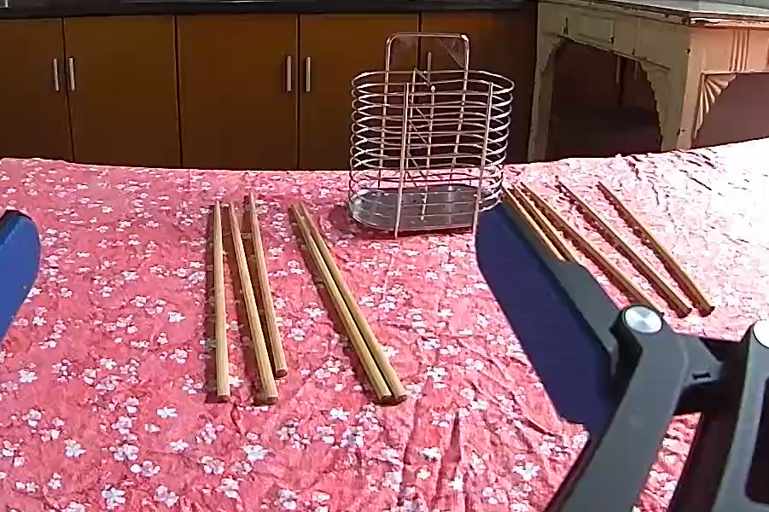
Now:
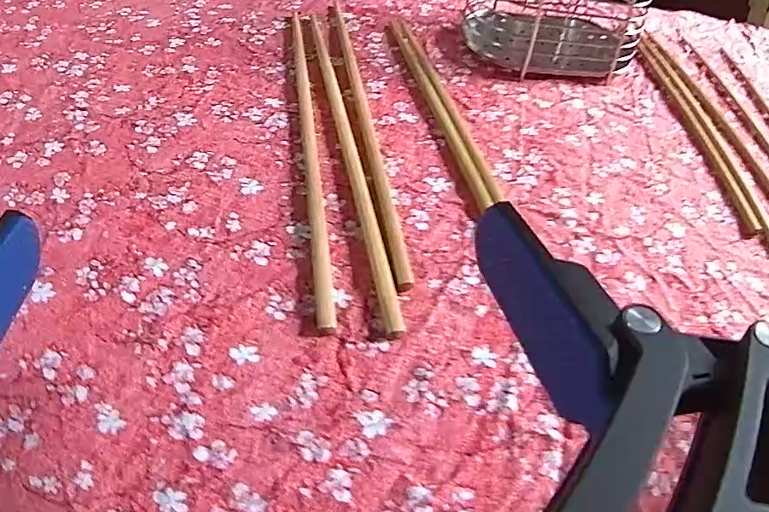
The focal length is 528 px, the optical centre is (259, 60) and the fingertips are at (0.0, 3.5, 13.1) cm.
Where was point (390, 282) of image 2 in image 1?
[270, 371]
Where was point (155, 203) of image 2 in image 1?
[108, 327]
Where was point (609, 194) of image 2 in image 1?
[458, 309]
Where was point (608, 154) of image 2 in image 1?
[462, 282]
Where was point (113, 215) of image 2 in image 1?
[78, 334]
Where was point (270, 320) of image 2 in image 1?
[185, 394]
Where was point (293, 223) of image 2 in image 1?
[204, 339]
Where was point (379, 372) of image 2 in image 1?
[260, 423]
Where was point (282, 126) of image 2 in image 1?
[200, 280]
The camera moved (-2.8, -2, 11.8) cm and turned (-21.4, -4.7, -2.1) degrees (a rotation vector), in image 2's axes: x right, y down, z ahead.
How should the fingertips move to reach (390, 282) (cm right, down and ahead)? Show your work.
Match in image 1: (270, 371)
Lens distortion: too large to triangulate
Depth ≈ 19.5 cm
Right of the camera ≈ 5.3 cm
Down from the camera ≈ 9.0 cm
Offset = (right, down, depth) - fingertips = (5.3, 9.0, 19.5) - (0.0, 3.5, 13.1) = (5.3, 5.5, 6.4) cm
Between the fingers? no
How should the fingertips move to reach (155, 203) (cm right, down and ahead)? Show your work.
Match in image 1: (108, 327)
Lens distortion: too large to triangulate
Depth ≈ 24.3 cm
Right of the camera ≈ -5.0 cm
Down from the camera ≈ 6.8 cm
Offset = (right, down, depth) - fingertips = (-5.0, 6.8, 24.3) - (0.0, 3.5, 13.1) = (-5.0, 3.3, 11.2) cm
Between the fingers? no
